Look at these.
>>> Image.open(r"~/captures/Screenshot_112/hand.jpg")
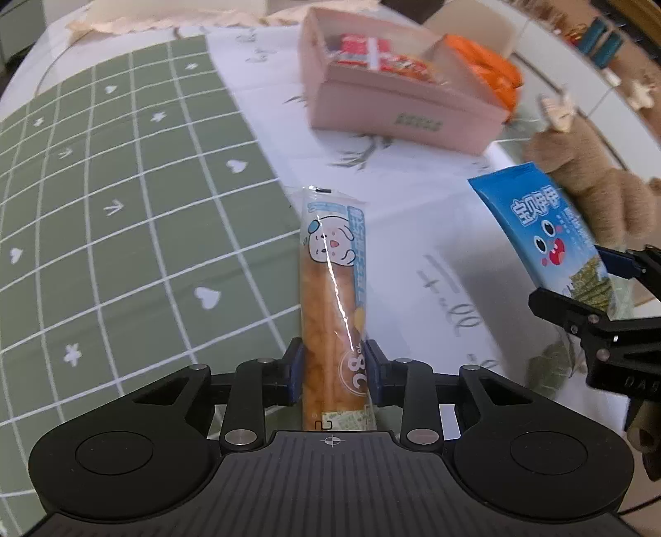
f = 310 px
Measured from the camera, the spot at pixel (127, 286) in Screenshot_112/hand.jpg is 15 cm away.
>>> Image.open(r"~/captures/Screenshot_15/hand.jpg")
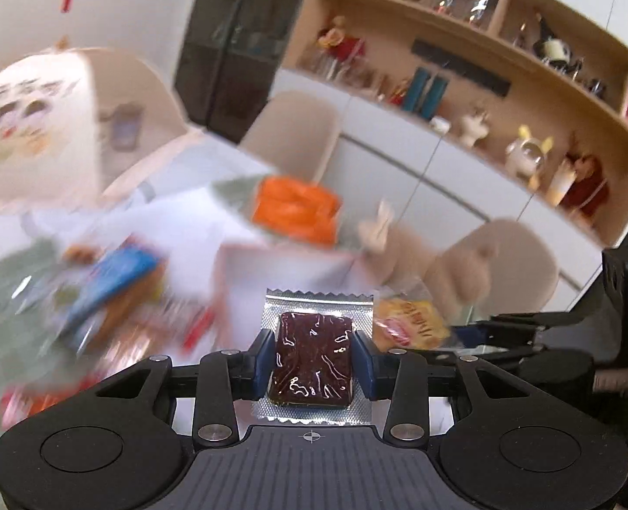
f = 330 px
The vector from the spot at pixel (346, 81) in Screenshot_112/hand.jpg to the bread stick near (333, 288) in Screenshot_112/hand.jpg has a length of 17 cm.
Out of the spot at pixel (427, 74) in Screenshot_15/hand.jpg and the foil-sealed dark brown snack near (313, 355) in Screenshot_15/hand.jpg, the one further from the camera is the spot at pixel (427, 74) in Screenshot_15/hand.jpg.
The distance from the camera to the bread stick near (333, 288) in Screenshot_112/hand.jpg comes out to 14 cm.
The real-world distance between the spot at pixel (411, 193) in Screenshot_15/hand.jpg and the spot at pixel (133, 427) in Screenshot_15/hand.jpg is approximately 126 cm.
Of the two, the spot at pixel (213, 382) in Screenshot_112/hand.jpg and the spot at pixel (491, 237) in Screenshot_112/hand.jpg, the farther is the spot at pixel (491, 237) in Screenshot_112/hand.jpg.
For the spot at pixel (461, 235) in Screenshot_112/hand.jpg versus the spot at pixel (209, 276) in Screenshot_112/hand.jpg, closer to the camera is the spot at pixel (209, 276) in Screenshot_112/hand.jpg.
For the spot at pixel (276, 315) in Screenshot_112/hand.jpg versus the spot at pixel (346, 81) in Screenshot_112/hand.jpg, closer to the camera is the spot at pixel (276, 315) in Screenshot_112/hand.jpg.
